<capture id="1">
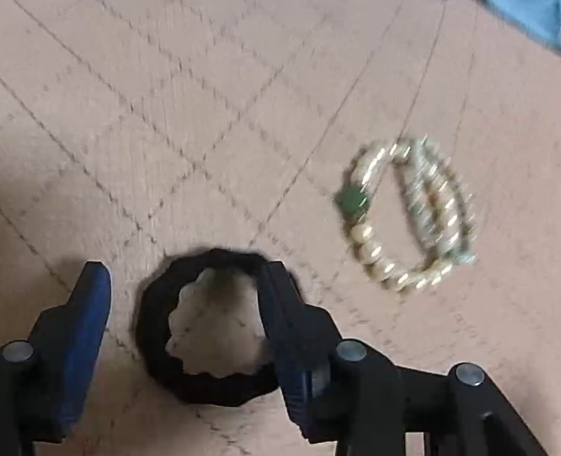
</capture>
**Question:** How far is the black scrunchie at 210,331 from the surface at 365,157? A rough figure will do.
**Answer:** 10 centimetres

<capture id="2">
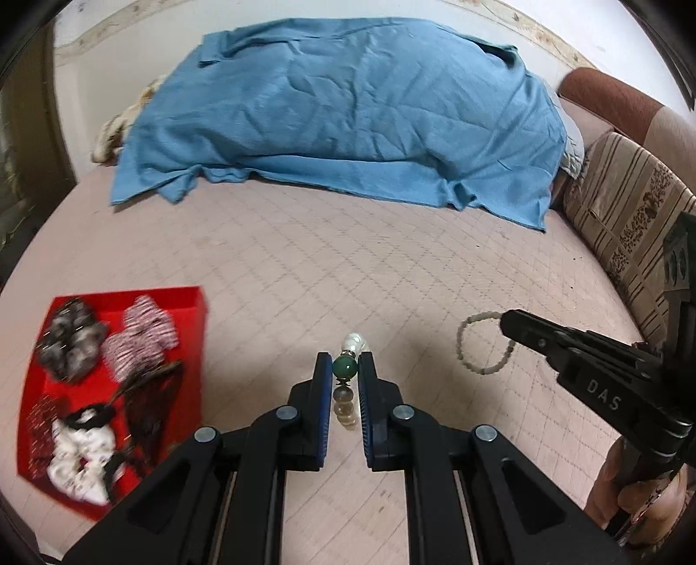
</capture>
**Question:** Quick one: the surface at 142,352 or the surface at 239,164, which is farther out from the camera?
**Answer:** the surface at 239,164

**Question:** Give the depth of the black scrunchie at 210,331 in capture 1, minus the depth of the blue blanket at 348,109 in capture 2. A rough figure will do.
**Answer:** -25 centimetres

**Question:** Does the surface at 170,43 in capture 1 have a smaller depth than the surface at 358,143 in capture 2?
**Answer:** yes

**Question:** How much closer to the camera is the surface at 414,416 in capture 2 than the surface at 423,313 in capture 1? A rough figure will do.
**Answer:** 9 centimetres

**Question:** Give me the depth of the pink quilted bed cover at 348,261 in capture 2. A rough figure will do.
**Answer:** 33 centimetres

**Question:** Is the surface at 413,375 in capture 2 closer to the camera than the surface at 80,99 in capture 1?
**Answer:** no

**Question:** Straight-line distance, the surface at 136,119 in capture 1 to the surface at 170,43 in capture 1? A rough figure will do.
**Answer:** 5 centimetres

